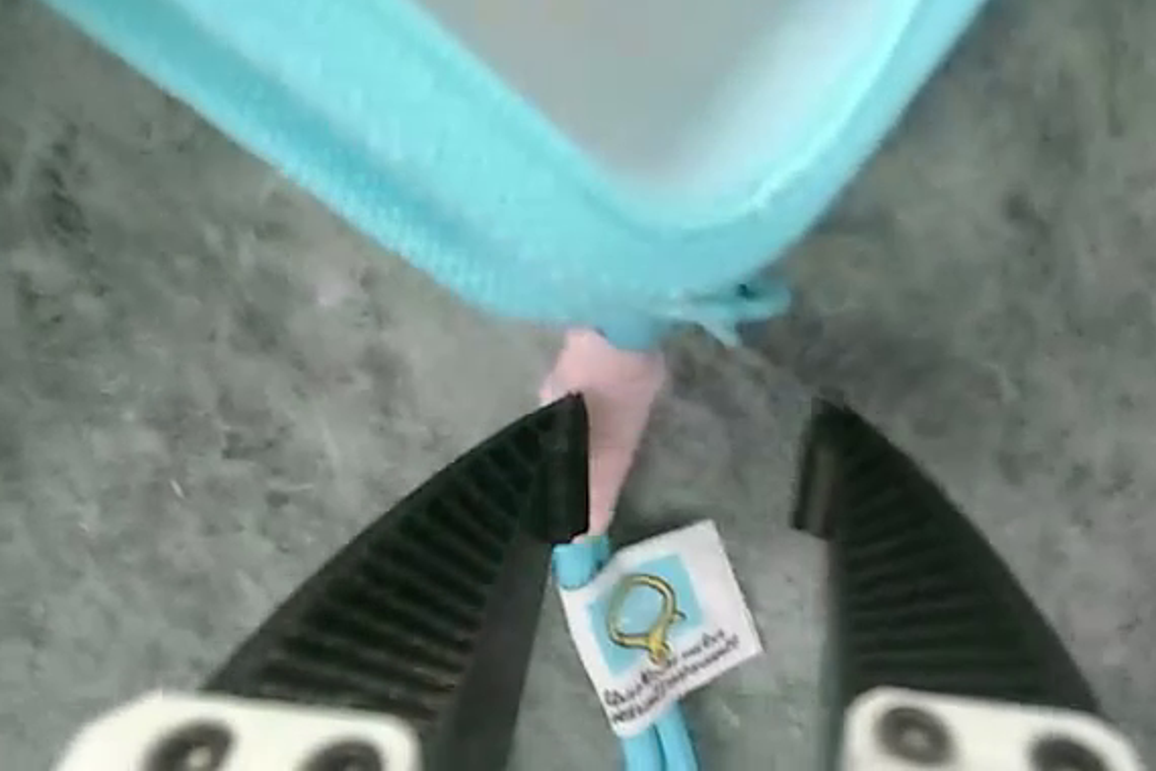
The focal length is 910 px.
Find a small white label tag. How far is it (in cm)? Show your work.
Location: (660, 623)
Opposite edges: (583, 663), (738, 593)
Apparent size = √((738 − 583)² + (663 − 593)²) = 170 px
Physical size ≈ 3.0 cm
Depth = focal length × physical size ÷ apparent size = 910 × 3.0 ÷ 170 = 16.1 cm
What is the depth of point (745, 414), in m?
0.151
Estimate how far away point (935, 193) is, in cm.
14.5
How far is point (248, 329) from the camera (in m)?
0.144
